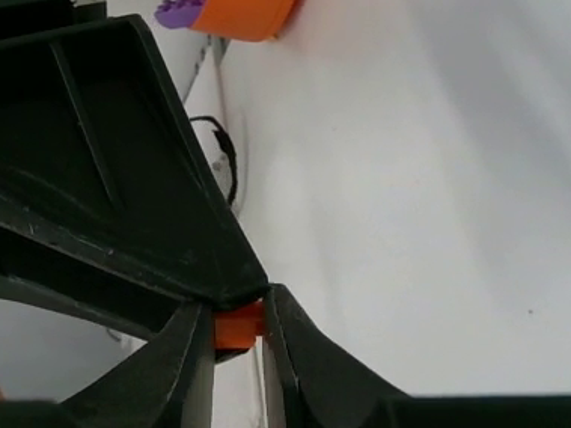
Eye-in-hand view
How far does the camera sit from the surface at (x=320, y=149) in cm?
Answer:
51.0
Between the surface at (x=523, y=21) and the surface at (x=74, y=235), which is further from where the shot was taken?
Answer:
surface at (x=523, y=21)
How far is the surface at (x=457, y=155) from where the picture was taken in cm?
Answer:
35.0
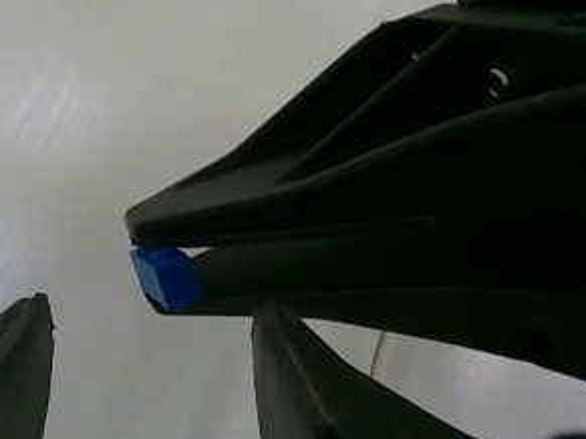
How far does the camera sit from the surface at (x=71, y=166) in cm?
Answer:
34.3
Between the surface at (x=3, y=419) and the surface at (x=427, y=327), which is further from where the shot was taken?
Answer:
surface at (x=427, y=327)
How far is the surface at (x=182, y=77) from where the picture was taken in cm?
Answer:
40.3
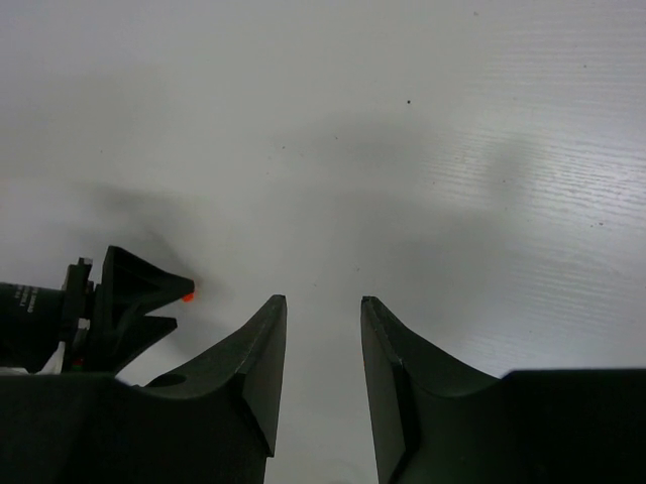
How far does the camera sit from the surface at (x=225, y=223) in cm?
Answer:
36.4
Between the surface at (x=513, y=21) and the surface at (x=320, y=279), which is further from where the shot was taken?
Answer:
surface at (x=320, y=279)
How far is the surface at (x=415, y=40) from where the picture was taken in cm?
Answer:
27.5
